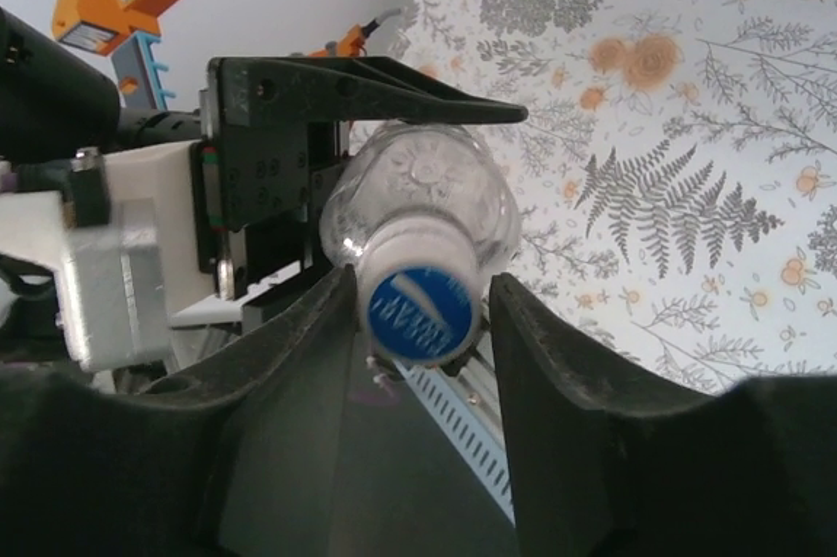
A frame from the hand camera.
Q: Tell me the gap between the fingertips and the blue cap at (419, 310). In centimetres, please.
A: Approximately 2.2 centimetres.
